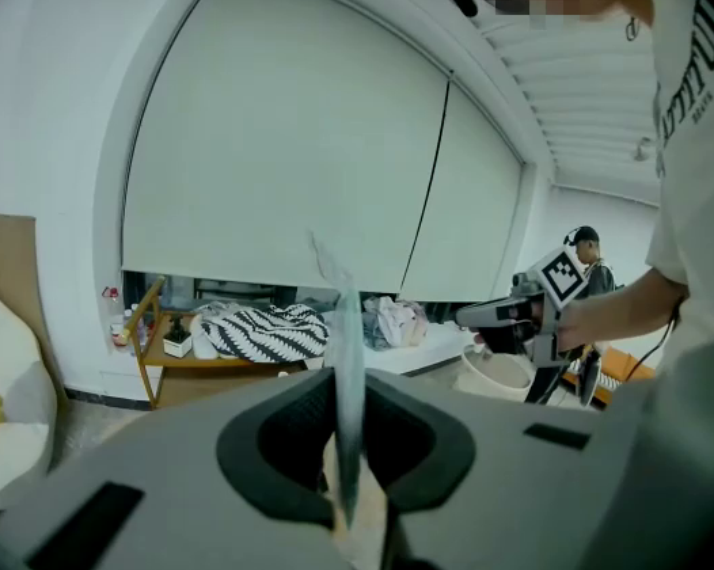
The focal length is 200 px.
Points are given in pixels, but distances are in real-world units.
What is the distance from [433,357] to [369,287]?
102.6 cm

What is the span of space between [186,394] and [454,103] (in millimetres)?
2439

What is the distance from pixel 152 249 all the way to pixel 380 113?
4.714ft

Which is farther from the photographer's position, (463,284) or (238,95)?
(463,284)

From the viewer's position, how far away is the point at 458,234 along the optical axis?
1.72m

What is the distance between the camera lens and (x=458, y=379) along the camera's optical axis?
159.0 centimetres

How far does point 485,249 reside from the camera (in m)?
2.08

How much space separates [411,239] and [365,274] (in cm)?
44.5

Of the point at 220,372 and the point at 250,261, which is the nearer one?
the point at 220,372

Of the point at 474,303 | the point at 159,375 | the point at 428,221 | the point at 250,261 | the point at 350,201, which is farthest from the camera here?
the point at 474,303

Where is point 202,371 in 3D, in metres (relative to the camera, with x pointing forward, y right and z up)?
(0.726, -0.660, -0.390)

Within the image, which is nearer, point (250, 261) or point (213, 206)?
point (213, 206)

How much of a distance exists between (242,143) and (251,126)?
0.304 ft

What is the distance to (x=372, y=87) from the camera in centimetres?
90.2

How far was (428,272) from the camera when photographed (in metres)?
1.67

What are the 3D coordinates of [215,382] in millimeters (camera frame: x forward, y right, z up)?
(703, -578, -416)

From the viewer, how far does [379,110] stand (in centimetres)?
98.0

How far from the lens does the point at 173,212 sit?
26.98 inches

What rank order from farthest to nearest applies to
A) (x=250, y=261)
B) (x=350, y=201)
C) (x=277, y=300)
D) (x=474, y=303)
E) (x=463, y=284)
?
(x=474, y=303)
(x=463, y=284)
(x=277, y=300)
(x=350, y=201)
(x=250, y=261)

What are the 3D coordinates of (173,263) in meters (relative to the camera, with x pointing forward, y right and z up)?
(0.760, -0.873, 0.087)

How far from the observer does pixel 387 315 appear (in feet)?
4.78

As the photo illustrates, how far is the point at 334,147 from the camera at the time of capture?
37.43 inches

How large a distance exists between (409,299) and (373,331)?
44.7cm
